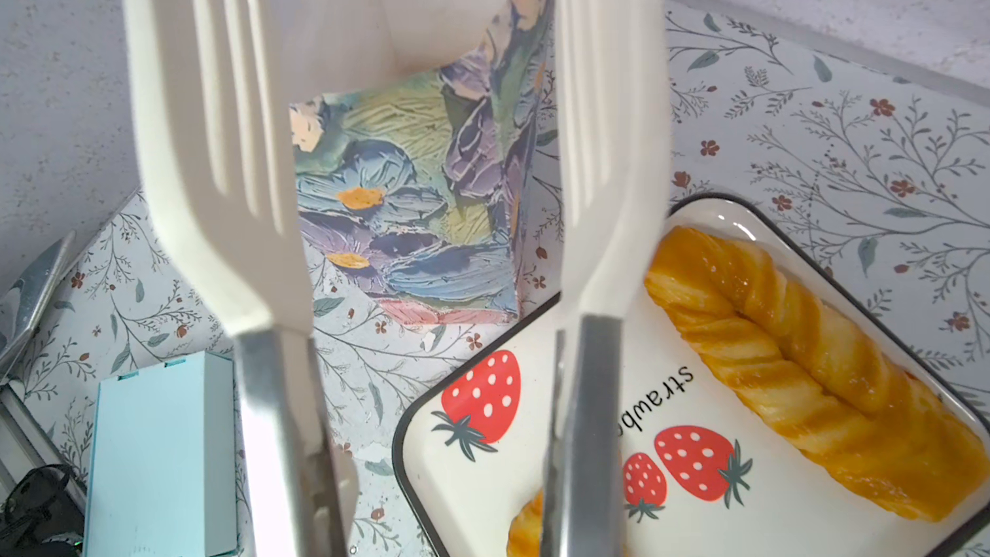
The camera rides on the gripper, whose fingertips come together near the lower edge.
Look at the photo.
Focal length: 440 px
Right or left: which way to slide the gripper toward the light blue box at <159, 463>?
left
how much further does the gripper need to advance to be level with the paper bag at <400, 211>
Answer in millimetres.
141 mm
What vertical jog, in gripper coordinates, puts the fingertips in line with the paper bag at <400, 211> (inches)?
up 0.9 in
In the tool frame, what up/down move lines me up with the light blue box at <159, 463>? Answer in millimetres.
down 189 mm
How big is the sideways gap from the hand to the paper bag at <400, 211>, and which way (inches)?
left 0.8 in
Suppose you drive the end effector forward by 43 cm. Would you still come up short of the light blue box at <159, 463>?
no
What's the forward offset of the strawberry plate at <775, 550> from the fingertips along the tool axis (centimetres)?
12.6 cm
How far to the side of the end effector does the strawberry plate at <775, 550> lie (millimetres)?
right 225 mm
